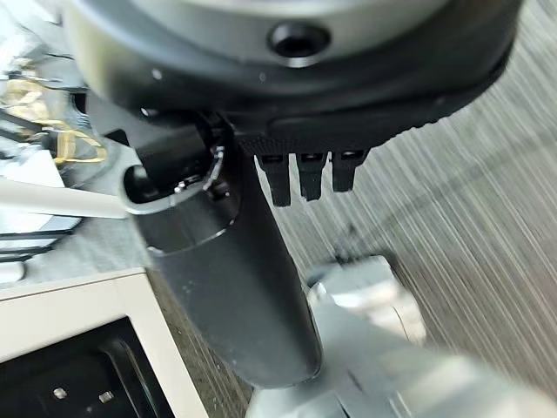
Between point column 192, row 259 and point column 409, row 203, the one more in the foreground is point column 192, row 259.
Point column 299, row 209 and point column 192, row 259 are 24.7 inches apart.
The distance between the camera and point column 343, row 354 comes out to 6.8 inches.
From the viewpoint of this photo, point column 468, row 286 is 23.3 inches away.
The camera is separated from point column 201, row 405 by 25.3 inches.
The picture puts point column 158, row 334 at a depth of 25.5 inches.
Point column 299, row 209 is at a depth of 27.3 inches.
The distance from point column 468, row 286 to point column 201, row 405 is 27.1 inches.
